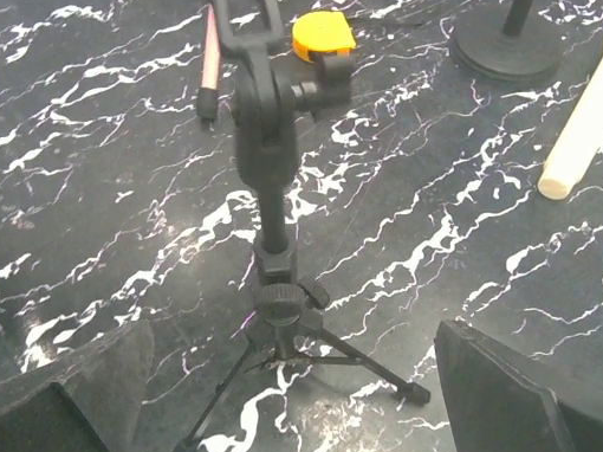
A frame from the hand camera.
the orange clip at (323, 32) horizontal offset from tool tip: 3 cm right
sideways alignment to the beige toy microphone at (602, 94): 27 cm right
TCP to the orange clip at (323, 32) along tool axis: 41 cm
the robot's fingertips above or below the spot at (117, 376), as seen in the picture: above
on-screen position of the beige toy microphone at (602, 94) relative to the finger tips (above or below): above
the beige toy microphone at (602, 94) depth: 44 cm
